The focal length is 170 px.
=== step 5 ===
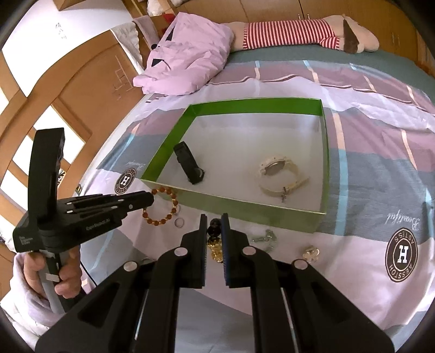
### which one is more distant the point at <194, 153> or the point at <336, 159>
the point at <194, 153>

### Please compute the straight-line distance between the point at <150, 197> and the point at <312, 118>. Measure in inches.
11.7 inches

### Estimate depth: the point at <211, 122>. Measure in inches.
14.6 inches

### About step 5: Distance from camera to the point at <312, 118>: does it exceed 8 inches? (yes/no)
yes

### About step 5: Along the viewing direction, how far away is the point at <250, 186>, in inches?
10.3 inches

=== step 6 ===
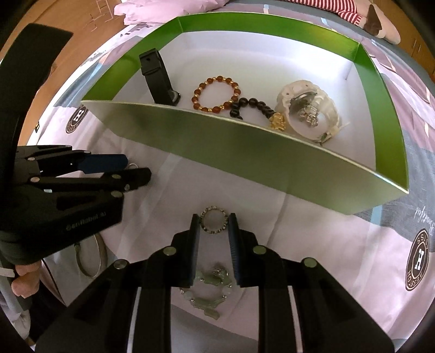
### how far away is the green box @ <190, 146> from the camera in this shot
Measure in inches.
4.8 inches

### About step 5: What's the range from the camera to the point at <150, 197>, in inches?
8.0 inches

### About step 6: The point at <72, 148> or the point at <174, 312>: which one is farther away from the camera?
the point at <72, 148>

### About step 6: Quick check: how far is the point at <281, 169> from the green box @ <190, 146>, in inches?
2.6 inches

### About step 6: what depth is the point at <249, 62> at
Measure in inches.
7.5 inches

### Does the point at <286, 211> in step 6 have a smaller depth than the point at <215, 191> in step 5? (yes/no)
yes

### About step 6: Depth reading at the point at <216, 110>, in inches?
6.4 inches

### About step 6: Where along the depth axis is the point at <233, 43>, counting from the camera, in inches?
7.6 inches

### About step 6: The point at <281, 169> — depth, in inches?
3.7 inches

